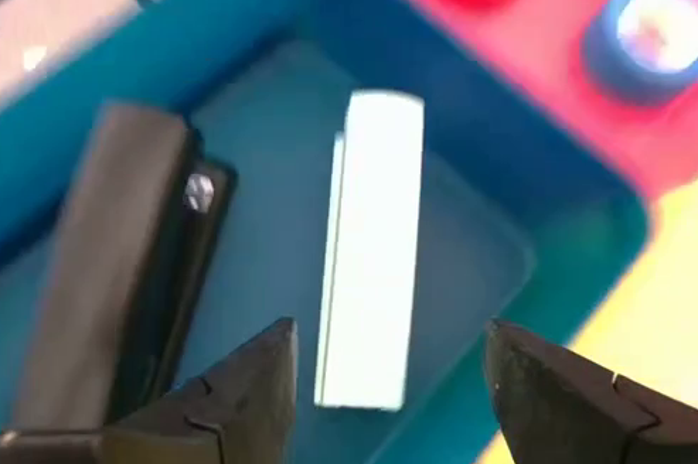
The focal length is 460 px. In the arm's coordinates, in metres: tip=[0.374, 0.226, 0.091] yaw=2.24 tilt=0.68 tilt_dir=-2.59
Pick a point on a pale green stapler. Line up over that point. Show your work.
Pale green stapler: at (370, 248)
Going straight down, the gripper lands at: (361, 354)
Gap right in the image ≈ 0.002 m
Gap up in the image ≈ 0.035 m
Image right, in the arm's axes = (cos(yaw), sin(yaw)) = (cos(2.24), sin(2.24)) = (-0.620, 0.784)
Image up, in the arm's axes = (-sin(yaw), cos(yaw)) = (-0.784, -0.620)
Move = gap right · image right + gap up · image up = 0.002 · (-0.620, 0.784) + 0.035 · (-0.784, -0.620) = (-0.029, -0.020) m
Goal = tip + move = (0.374, 0.226) + (-0.029, -0.020) = (0.345, 0.206) m
Distance to move = √((-0.029)² + (-0.020)²) = 0.035 m
Lined up already (within 0.02 m)? 0.035 ≥ 0.02, so no
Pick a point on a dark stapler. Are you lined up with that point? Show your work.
Dark stapler: at (122, 262)
Going straight down, the gripper lands at: (361, 354)
Gap right in the image ≈ -0.076 m
Gap up in the image ≈ 0.025 m
Image right, in the arm's axes = (cos(yaw), sin(yaw)) = (cos(2.24), sin(2.24)) = (-0.620, 0.784)
Image up, in the arm's axes = (-sin(yaw), cos(yaw)) = (-0.784, -0.620)
Move = gap right · image right + gap up · image up = -0.076 · (-0.620, 0.784) + 0.025 · (-0.784, -0.620) = (0.028, -0.075) m
Goal = tip + move = (0.374, 0.226) + (0.028, -0.075) = (0.402, 0.151) m
Distance to move = √(0.028² + (-0.075)²) = 0.080 m
Lined up (within 0.02 m)? 0.080 ≥ 0.02, so no
